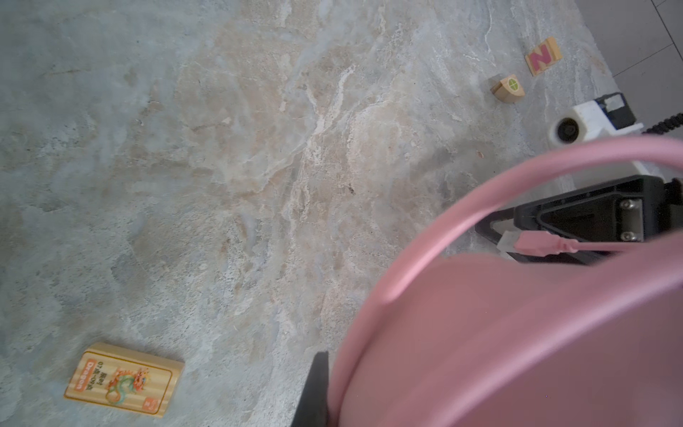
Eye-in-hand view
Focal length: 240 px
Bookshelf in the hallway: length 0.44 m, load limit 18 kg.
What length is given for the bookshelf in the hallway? 0.44 m
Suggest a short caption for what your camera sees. Scattered wooden pieces on a stone-like surface
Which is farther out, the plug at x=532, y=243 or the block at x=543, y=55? block
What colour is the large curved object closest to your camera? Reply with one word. Pink
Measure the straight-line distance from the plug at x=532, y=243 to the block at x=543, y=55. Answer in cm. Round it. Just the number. 30
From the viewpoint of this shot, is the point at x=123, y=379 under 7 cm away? nope
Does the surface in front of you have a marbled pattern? Yes, it has a marbled, stone-like pattern.
